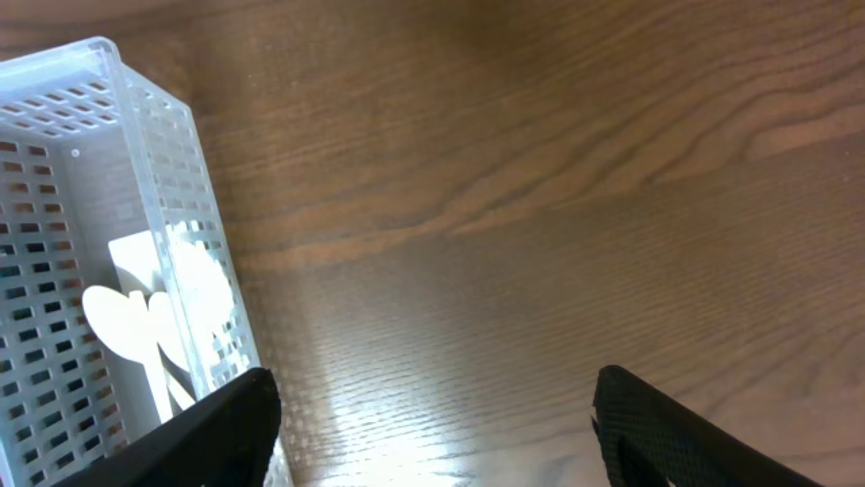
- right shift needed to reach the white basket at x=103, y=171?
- No
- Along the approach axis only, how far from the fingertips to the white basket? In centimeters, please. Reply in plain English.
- The remaining forward travel before the fingers are even with the white basket is 23.6 centimetres.
